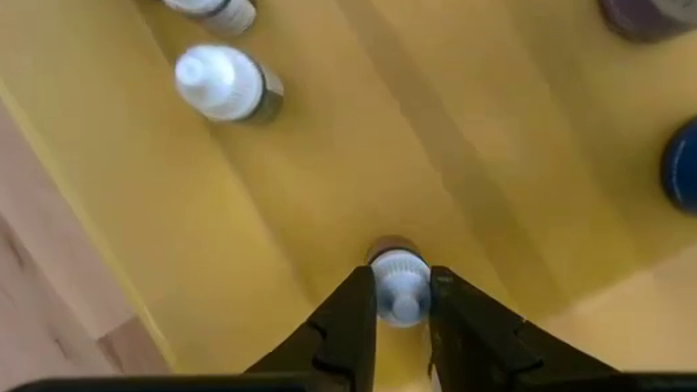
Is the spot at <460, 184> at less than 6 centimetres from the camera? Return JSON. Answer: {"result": false}
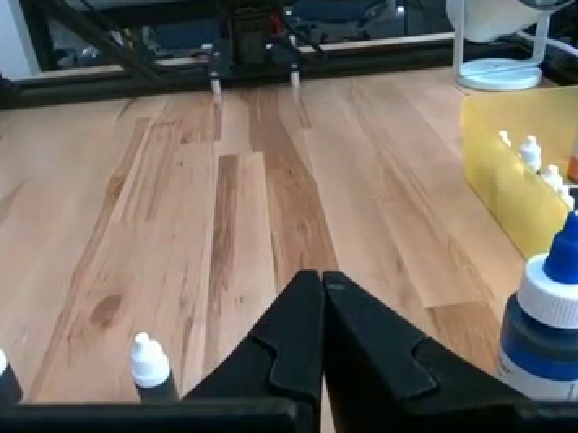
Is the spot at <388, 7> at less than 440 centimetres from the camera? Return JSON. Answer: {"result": true}
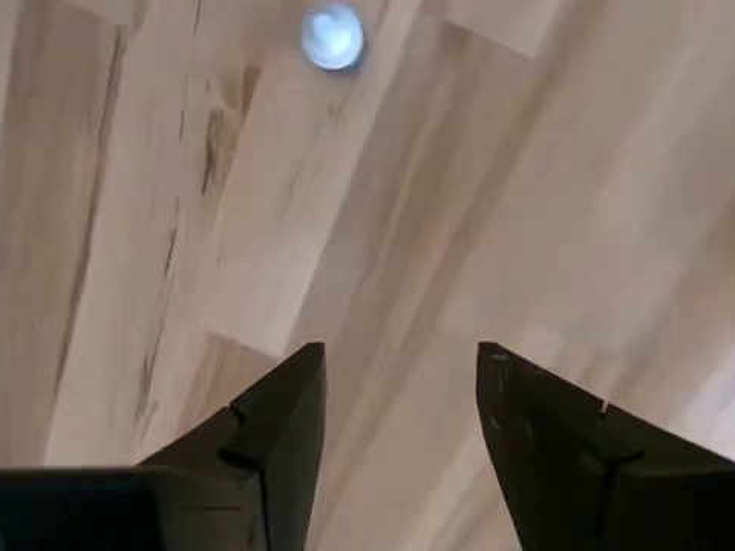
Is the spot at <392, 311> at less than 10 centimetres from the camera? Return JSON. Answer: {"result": false}
